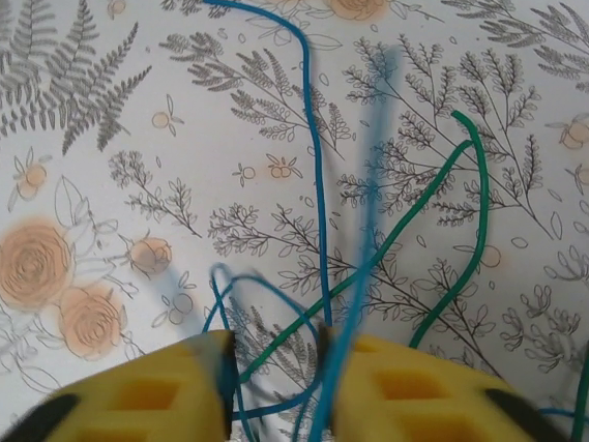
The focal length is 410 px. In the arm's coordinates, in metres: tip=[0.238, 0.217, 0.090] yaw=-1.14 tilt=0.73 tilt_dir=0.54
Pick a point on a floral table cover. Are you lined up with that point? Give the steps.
Floral table cover: pixel (126, 149)
Going straight down, the gripper lands at: (294, 331)
Gap right in the picture ≈ -0.078 m
Gap up in the picture ≈ 0.084 m
Picture right, in the arm's axes = (cos(yaw), sin(yaw)) = (cos(-1.14), sin(-1.14)) = (0.418, -0.909)
Picture up, in the arm's axes = (-sin(yaw), cos(yaw)) = (0.909, 0.418)
Move = gap right · picture right + gap up · picture up = -0.078 · (0.418, -0.909) + 0.084 · (0.909, 0.418) = (0.044, 0.106) m
Goal = tip + move = (0.238, 0.217) + (0.044, 0.106) = (0.282, 0.323) m
Length of the move = √(0.044² + 0.106²) = 0.115 m
Lined up (within 0.02 m)? 0.115 ≥ 0.02, so no
